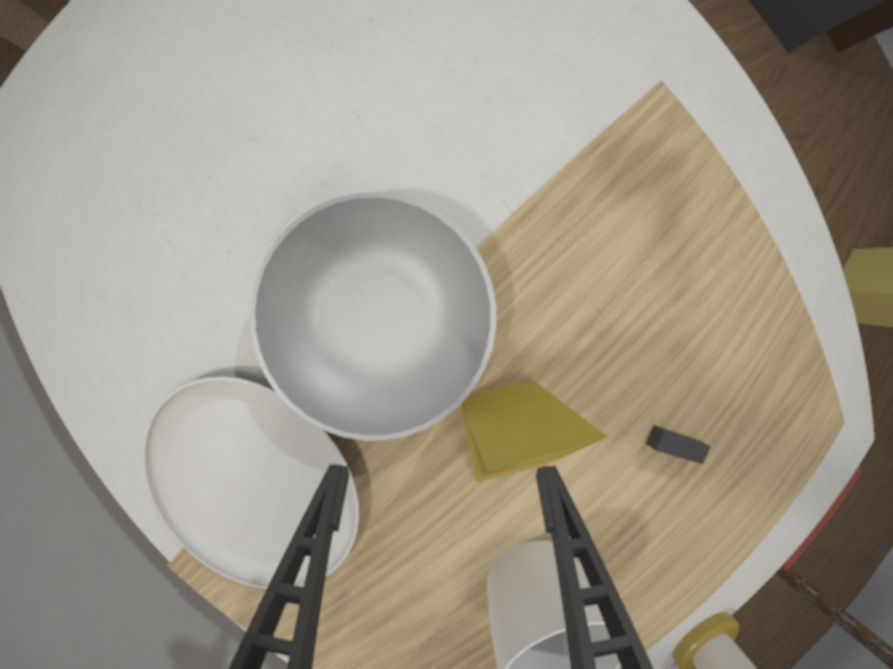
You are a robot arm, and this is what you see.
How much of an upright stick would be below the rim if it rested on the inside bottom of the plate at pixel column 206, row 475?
0.5 in
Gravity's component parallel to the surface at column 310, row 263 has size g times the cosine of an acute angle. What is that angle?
52 degrees
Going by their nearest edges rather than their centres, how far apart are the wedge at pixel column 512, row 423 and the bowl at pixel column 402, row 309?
0.2 in
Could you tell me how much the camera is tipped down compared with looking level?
83 degrees
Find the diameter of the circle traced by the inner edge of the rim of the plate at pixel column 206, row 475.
6.6 in
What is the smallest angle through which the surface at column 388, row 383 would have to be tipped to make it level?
28 degrees
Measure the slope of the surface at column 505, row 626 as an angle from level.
88 degrees
